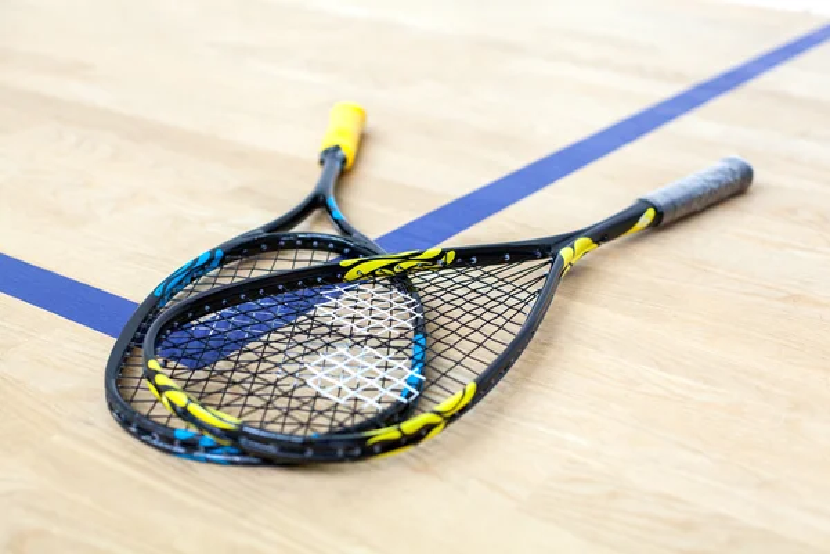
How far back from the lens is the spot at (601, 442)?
Around 47.7 in
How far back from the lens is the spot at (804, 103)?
Around 75.3 in
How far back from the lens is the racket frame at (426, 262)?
Around 51.7 in
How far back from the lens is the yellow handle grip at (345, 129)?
Around 66.0 in
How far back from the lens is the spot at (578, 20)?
Around 90.7 in
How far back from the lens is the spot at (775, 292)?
Around 56.2 in
